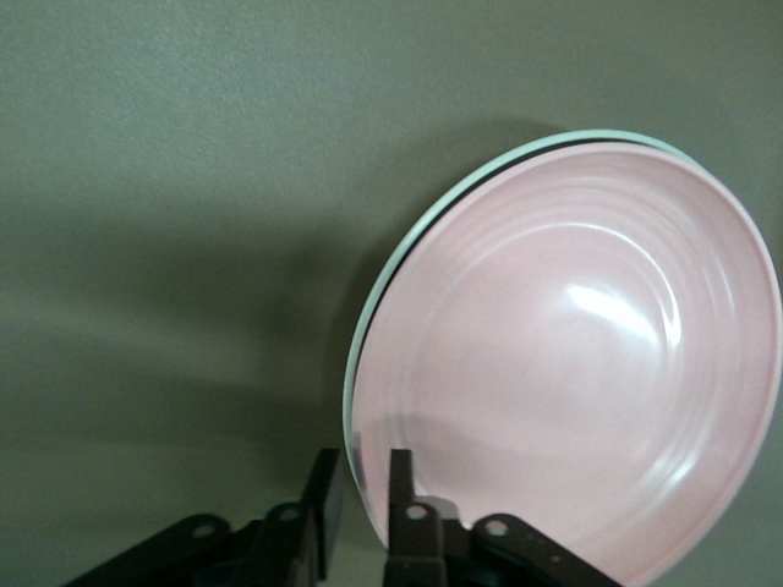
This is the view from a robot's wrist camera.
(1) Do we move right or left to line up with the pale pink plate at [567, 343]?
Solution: right
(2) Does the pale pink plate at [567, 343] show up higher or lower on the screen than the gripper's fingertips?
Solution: higher
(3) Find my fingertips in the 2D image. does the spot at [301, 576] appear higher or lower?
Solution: lower
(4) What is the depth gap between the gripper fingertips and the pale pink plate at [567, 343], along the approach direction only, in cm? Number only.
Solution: 3.7
